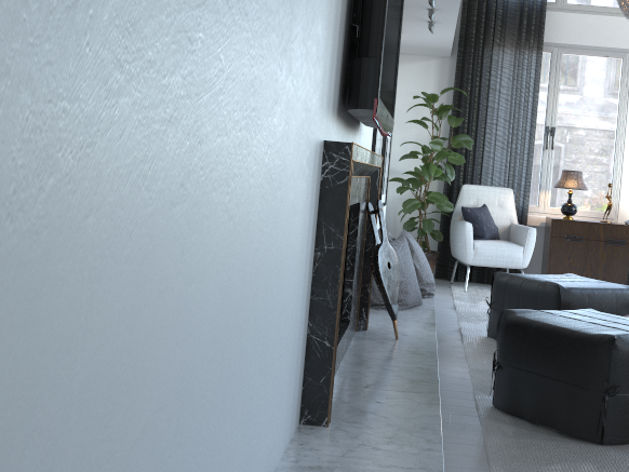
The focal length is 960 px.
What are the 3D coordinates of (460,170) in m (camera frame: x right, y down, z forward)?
(1.22, -0.55, 7.91)

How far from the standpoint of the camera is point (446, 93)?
8.05m

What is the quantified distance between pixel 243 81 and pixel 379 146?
373cm

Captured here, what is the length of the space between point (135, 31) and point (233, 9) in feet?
1.40

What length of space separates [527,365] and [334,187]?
4.10 feet

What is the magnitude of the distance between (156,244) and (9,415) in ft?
1.17

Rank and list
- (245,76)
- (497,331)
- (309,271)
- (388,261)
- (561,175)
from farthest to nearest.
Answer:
(561,175) → (388,261) → (497,331) → (309,271) → (245,76)

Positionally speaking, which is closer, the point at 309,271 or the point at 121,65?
the point at 121,65

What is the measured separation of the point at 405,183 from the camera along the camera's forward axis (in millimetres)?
7599

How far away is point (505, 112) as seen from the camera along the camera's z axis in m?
7.86

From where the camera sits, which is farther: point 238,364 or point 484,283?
point 484,283

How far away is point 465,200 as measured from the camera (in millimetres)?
7764

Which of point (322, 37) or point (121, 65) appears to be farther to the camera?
point (322, 37)

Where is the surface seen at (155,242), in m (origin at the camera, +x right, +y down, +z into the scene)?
(-0.17, 0.01, 1.05)

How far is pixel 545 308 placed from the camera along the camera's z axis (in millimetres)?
4740

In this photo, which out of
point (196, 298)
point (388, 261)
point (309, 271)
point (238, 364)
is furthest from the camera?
point (388, 261)

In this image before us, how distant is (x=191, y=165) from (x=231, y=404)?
0.56 m

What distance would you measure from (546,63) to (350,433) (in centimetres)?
605

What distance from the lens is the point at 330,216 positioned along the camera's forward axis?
2.58m

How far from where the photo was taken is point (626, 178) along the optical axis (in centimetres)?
792

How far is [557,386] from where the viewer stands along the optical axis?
3293mm

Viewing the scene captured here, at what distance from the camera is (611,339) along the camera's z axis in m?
3.15

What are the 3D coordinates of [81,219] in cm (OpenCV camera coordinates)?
(-19, -1, 82)
